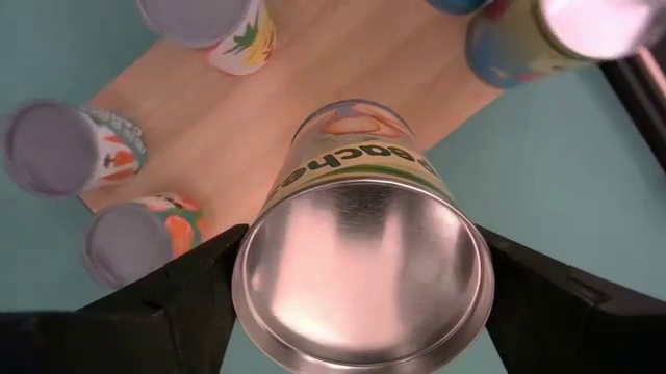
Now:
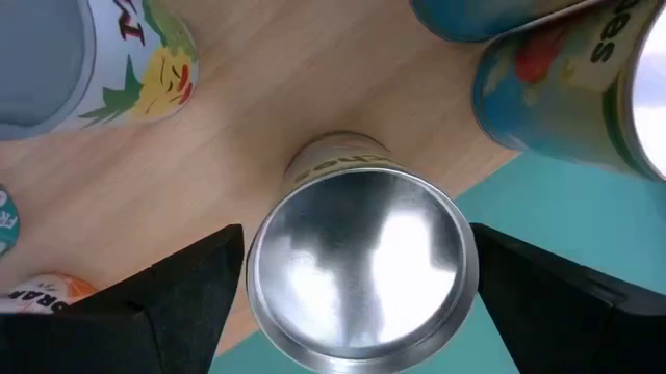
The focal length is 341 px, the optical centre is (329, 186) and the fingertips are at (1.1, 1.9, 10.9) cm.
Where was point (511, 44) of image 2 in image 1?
[487, 7]
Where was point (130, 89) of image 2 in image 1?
[254, 31]
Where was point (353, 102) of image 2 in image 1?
[373, 63]
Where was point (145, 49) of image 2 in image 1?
[263, 9]
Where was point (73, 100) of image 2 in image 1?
[235, 26]
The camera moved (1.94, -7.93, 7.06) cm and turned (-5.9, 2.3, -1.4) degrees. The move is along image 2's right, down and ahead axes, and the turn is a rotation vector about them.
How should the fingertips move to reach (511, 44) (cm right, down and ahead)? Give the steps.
Match in image 1: (487, 7)
Lens distortion: small
With the camera's turn undone = (487, 7) rotated by (5.9, -2.3, 1.4) degrees = (485, -33)
Shift in y = -33 - 44 = -77 px
Pixels from centre = -33 - 186 = -219 px
Depth = (focal length × move down - pixels from centre × move ahead) / shift = (341 × (-7.93) - (-219) × 7.06) / (-77) = (-2704.13 - (-1546.14)) / (-77) = -1157.99 / (-77) = 15.0 cm
Right of the camera ≈ 8.2 cm
Down from the camera ≈ -6.3 cm
From the fingertips = (right, down, depth) - fingertips = (8.2, -6.3, 15.0) - (1.1, 1.9, 10.9) = (7.1, -8.2, 4.1) cm
If I closed now, would that point be between the fingertips? no
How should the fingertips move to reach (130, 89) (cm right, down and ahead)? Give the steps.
Match in image 1: (254, 31)
Lens distortion: small
With the camera's turn undone = (254, 31) rotated by (5.9, -2.3, 1.4) degrees = (239, -18)
Shift in x = 239 - 130 = 109 px
Pixels from centre = 239 - 329 = -90 px
Depth = (focal length × move right - pixels from centre × move ahead) / shift = (341 × 1.94 - (-90) × 7.06) / 109 = (661.54 - (-635.4)) / 109 = 1296.94 / 109 = 11.9 cm
Right of the camera = (x - centre x) × depth / focal length = (130 - 329) × 11.9 / 341 = -6.9 cm
Down from the camera = (y - centre y) × depth / focal length = (89 - 186) × 11.9 / 341 = -3.4 cm
From the fingertips = (right, down, depth) - fingertips = (-6.9, -3.4, 11.9) - (1.1, 1.9, 10.9) = (-8.0, -5.3, 1.0) cm
If I closed now, would that point be between the fingertips? no
